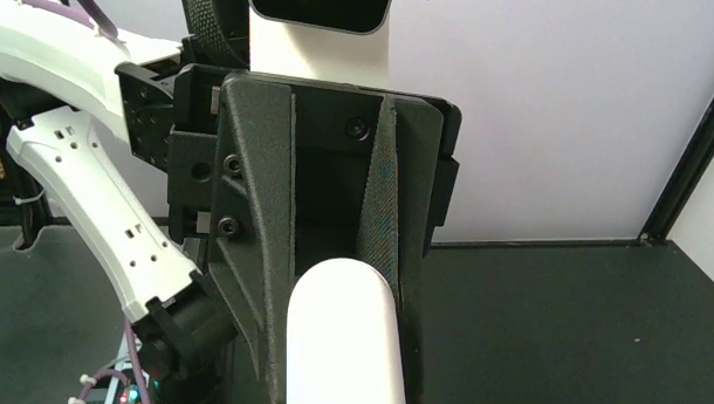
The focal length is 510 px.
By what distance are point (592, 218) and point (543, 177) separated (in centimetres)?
14.8

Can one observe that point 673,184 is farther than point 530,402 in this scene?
Yes

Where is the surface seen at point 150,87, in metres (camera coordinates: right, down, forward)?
(-0.114, -0.063, 0.276)

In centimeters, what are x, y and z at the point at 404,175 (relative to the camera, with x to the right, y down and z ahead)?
(1.3, -0.7, 14.2)

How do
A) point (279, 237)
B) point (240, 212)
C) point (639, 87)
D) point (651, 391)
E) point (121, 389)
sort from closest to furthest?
point (279, 237), point (240, 212), point (121, 389), point (651, 391), point (639, 87)

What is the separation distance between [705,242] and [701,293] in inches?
4.05

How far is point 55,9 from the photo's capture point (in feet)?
1.126

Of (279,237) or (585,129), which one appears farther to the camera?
(585,129)

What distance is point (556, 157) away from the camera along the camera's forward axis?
80.2cm

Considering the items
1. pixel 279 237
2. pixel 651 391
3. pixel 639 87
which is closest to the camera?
pixel 279 237

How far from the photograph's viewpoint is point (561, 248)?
81.5cm

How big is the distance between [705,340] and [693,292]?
0.334 feet

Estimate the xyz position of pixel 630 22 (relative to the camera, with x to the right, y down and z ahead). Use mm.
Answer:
(363, -238, 686)

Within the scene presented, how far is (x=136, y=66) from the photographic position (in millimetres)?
299

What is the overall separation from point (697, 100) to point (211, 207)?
0.844 meters

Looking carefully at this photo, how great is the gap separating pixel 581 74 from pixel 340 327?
72.3 cm

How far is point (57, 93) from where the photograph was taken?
1.134 ft

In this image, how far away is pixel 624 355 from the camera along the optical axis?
643 mm

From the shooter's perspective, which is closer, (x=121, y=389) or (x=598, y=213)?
(x=121, y=389)

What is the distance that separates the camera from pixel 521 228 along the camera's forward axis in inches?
34.75

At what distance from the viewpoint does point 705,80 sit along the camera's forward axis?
756 millimetres

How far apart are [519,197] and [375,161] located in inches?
29.21

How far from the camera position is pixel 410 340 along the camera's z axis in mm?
123
